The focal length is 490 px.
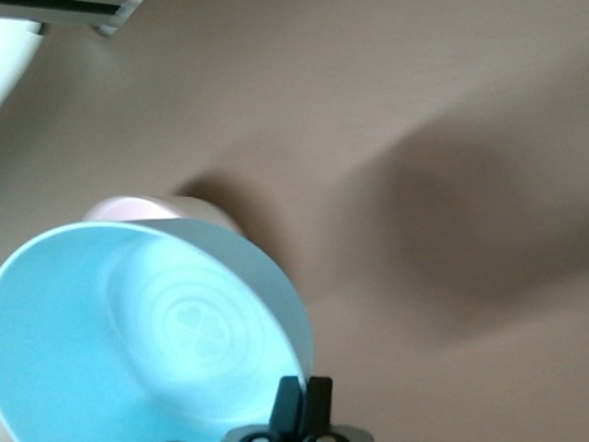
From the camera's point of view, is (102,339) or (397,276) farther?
(397,276)

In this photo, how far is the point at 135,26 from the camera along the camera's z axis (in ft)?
1.180

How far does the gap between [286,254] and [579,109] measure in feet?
0.648

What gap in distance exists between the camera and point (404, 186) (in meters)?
0.276

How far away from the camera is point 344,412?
1.123 feet

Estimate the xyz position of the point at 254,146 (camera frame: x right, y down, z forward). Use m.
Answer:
(-0.026, -0.049, 0.329)

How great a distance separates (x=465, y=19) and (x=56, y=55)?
0.331 meters

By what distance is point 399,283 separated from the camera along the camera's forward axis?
0.294 meters

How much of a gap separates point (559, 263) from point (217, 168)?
22.8 centimetres

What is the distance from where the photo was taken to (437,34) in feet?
0.803

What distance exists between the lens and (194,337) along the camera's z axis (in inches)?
7.89

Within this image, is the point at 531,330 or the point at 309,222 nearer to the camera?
the point at 531,330

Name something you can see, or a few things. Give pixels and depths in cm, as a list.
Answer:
- blue bowl [141,354]: 20.8 cm

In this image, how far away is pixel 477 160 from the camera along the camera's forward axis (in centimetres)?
24.9

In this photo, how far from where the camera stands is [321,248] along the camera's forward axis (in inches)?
12.56

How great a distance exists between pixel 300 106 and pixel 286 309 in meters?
0.171

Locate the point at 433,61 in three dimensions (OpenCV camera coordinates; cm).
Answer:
(7.2, -8.2, 24.9)

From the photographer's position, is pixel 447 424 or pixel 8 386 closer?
pixel 8 386
